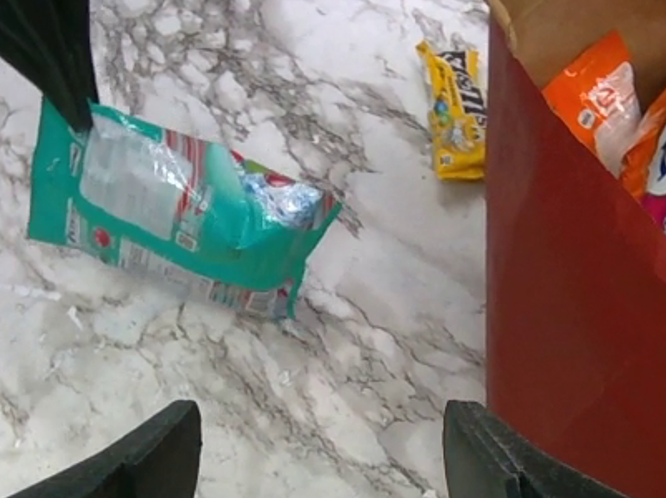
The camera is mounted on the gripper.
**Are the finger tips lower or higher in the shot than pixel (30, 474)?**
higher

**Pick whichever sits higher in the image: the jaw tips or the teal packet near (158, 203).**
the teal packet near (158, 203)

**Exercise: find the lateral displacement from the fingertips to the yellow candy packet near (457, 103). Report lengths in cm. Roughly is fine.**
9 cm right

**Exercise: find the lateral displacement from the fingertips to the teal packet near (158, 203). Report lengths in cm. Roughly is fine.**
9 cm left

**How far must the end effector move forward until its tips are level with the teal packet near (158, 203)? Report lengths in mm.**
193 mm

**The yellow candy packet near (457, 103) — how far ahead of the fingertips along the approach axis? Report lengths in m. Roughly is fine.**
0.35 m

